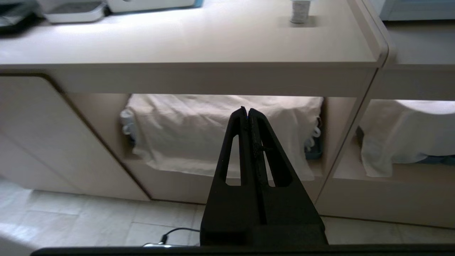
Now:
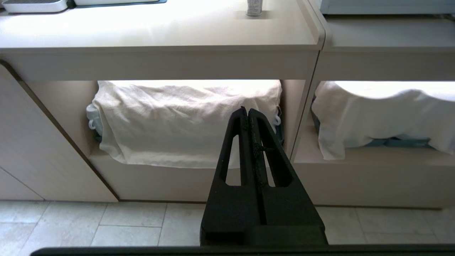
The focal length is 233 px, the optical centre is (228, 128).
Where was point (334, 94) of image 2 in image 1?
[385, 106]
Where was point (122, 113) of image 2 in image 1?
[155, 119]
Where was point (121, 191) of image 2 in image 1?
[153, 192]
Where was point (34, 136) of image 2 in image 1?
[73, 141]
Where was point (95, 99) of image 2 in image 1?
[129, 105]
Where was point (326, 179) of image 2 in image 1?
[368, 195]
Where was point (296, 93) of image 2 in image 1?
[343, 106]
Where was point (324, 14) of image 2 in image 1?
[384, 21]
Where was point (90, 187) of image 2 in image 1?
[124, 187]
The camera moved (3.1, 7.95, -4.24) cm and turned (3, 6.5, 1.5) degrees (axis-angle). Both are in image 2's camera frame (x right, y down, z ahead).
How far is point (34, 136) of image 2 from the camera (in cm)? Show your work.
Same point in image 1: (73, 141)
Lens distortion: small
Without the rotation = (73, 141) rotated by (-3, -6.5, -1.5) degrees = (31, 160)
Shift in y = 160 - 136 = 24 px
Pixels from centre = 160 - 128 = 32 px
Depth = (focal length * move down - pixels from centre * move ahead) / shift = (233 * 7.95 - 32 * (-4.24)) / 24 = (1852.35 - (-135.68)) / 24 = 1988.03 / 24 = 82.8 cm
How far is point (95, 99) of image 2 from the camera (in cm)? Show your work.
Same point in image 1: (129, 105)
Lens distortion: small
Without the rotation = (129, 105) rotated by (-3, -6.5, -1.5) degrees = (96, 119)
Shift in y = 119 - 99 = 20 px
Pixels from centre = 119 - 128 = -9 px
Depth = (focal length * move down - pixels from centre * move ahead) / shift = (233 * 7.95 - (-9) * (-4.24)) / 20 = (1852.35 - 38.16) / 20 = 1814.19 / 20 = 90.7 cm
